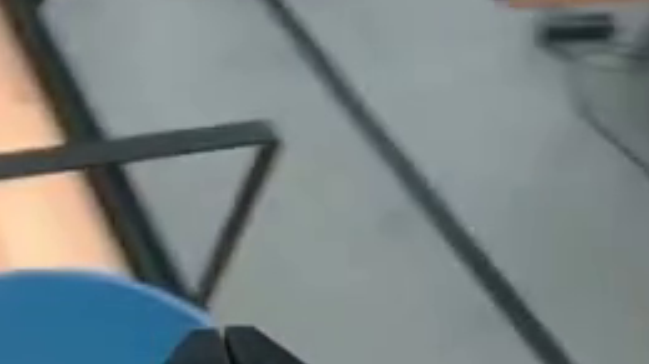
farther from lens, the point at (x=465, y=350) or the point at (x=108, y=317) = the point at (x=465, y=350)
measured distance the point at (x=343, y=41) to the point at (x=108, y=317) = 2.02m
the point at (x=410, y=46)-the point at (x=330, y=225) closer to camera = the point at (x=330, y=225)
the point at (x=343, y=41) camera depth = 2.23m
